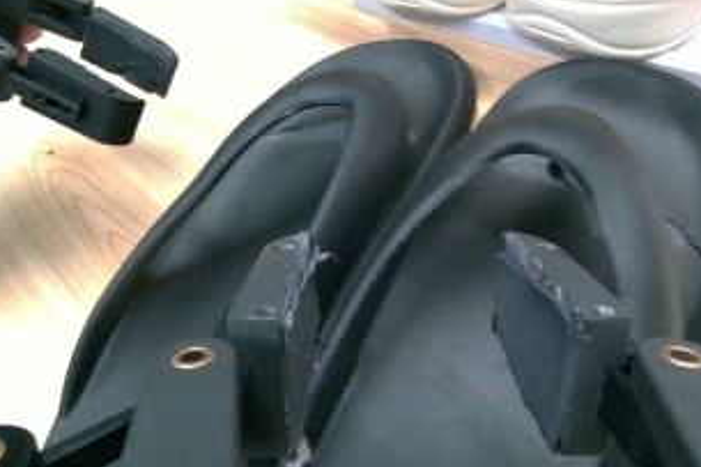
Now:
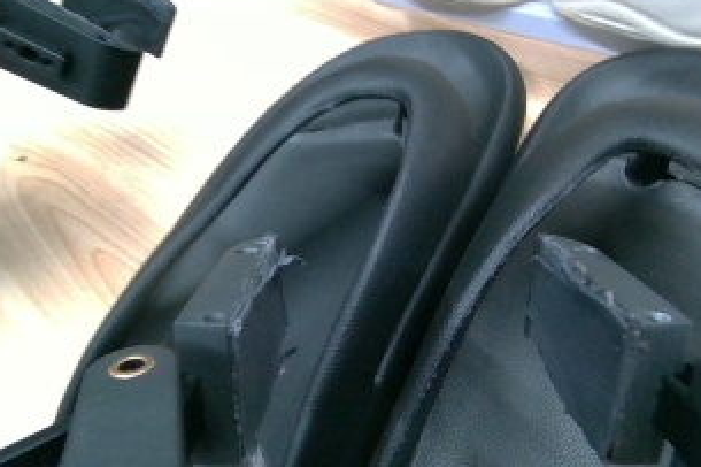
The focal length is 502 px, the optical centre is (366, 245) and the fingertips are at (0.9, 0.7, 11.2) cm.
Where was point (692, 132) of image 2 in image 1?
[568, 137]
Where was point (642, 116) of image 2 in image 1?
[532, 123]
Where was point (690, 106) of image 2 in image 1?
[580, 114]
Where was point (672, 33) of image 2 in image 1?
[599, 45]
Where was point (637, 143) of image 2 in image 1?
[521, 146]
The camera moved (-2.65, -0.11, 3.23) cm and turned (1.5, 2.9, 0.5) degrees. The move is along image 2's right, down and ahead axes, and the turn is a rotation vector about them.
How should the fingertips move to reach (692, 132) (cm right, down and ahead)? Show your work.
Match in image 1: (568, 137)
Lens distortion: small
Corrected for the turn = (568, 137) rotated by (-1.5, -2.9, -0.5) degrees = (537, 151)
Disparity in x = 537 − 692 = -155 px
Pixels from centre = 537 − 366 = 171 px
Depth = (focal length × move right − pixels from centre × move ahead) / disparity = (502 × (-2.65) − 171 × 3.23) / (-155) = (-1330.3 − 552.33) / (-155) = -1882.63 / (-155) = 12.1 cm
Right of the camera ≈ 8.0 cm
Down from the camera ≈ -2.8 cm
Offset = (right, down, depth) − fingertips = (8.0, -2.8, 12.1) − (0.9, 0.7, 11.2) = (7.1, -3.5, 0.9) cm
Would closing now pinch that exact spot? no
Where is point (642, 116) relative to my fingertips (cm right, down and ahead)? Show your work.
Match in image 1: (532, 123)
Lens distortion: small
Corrected for the turn = (532, 123) rotated by (-1.5, -2.9, -0.5) degrees = (502, 137)
Disparity in x = 502 − 642 = -140 px
Pixels from centre = 502 − 366 = 136 px
Depth = (focal length × move right − pixels from centre × move ahead) / disparity = (502 × (-2.65) − 136 × 3.23) / (-140) = (-1330.3 − 439.28) / (-140) = -1769.58 / (-140) = 12.6 cm
Right of the camera = (x − centre x) × depth / focal length = (642 − 366) × 12.6 / 502 = 6.9 cm
Down from the camera = (y − centre y) × depth / focal length = (116 − 245) × 12.6 / 502 = -3.2 cm
Offset = (right, down, depth) − fingertips = (6.9, -3.2, 12.6) − (0.9, 0.7, 11.2) = (6.0, -3.9, 1.4) cm
Would closing now pinch that exact spot? no
